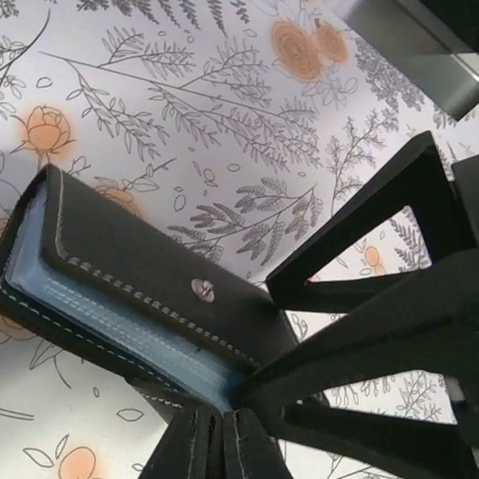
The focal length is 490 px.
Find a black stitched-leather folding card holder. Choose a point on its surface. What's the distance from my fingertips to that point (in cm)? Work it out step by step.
Where the fingertips would meet: pixel (217, 435), depth ≈ 9.5 cm
Black stitched-leather folding card holder: pixel (91, 278), depth ≈ 10.9 cm
Forward = object depth − fingertip depth = 10.9 − 9.5 = 1.4 cm
Right of the fingertips ≈ -2.8 cm
Down from the fingertips ≈ -3.0 cm
Total distance = √(forward² + right² + down²) = √(1.4² + (-2.8)² + (-3.0)²) = 4.3 cm
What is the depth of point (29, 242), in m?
0.111
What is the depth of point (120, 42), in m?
0.214
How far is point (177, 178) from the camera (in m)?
0.211
